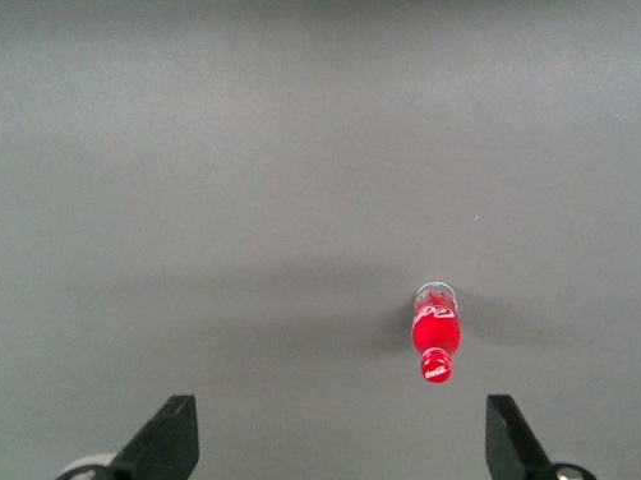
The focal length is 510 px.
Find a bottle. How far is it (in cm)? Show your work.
Location: (436, 330)
Edge pixels: (413, 333), (460, 333)
Span in the image = 460 - 413 = 47 px
Physical span ~ 5.2 cm
Distance from the camera = focal length * physical span / span in the image = 510 * 5.2 / 47 = 56.4 cm
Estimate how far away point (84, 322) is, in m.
0.669
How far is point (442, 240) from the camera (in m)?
0.608
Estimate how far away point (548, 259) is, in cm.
60.2
